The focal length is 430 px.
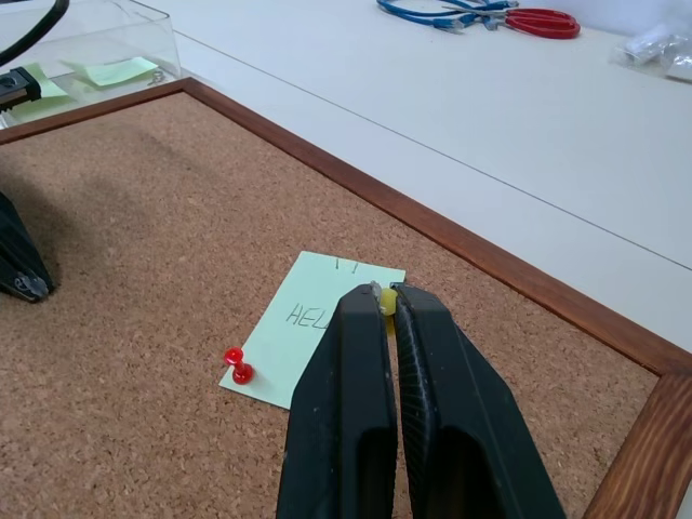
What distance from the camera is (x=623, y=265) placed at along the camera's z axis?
216 millimetres

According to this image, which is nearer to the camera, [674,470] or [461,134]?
[674,470]

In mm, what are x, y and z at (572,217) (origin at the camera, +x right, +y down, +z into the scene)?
(136, -24, 245)

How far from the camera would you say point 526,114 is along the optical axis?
1.137 feet

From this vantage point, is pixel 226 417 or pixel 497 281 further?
pixel 497 281

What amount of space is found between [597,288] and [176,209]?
0.217 m

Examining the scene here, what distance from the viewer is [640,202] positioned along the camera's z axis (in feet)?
0.848

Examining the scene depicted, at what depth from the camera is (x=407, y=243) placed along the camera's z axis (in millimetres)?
209

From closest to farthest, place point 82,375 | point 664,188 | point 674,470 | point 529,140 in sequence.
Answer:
point 674,470
point 82,375
point 664,188
point 529,140

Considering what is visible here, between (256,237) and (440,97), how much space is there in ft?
0.778

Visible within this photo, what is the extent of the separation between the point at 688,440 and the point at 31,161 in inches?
13.77

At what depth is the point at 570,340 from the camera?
0.168m

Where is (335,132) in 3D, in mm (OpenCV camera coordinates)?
(-3, -93, 313)

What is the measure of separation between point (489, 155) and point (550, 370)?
0.593ft

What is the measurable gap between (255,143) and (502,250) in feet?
0.558

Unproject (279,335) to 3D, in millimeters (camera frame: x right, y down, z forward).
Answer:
(-23, 30, 167)

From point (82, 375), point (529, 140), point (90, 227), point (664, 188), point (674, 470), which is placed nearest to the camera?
point (674, 470)

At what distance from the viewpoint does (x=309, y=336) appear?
168 millimetres

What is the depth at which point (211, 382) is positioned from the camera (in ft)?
0.499

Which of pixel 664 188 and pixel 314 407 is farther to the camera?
pixel 664 188

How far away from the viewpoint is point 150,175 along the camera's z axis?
0.250 meters

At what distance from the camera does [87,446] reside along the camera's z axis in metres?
0.135

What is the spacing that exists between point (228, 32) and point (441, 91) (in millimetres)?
270
